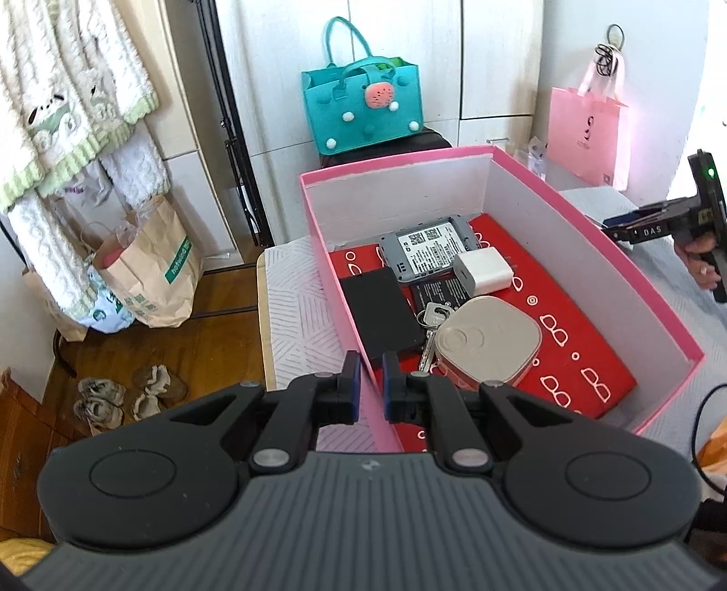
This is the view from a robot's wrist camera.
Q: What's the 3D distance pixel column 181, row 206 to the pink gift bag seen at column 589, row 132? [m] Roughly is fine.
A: 1.40
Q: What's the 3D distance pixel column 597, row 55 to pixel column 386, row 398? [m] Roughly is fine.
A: 1.12
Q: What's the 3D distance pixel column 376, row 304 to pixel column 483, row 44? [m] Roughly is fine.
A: 1.06
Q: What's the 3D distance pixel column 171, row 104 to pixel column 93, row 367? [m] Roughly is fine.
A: 1.05
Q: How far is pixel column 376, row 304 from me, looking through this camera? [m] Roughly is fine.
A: 0.29
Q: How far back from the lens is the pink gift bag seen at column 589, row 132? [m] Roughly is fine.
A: 0.80
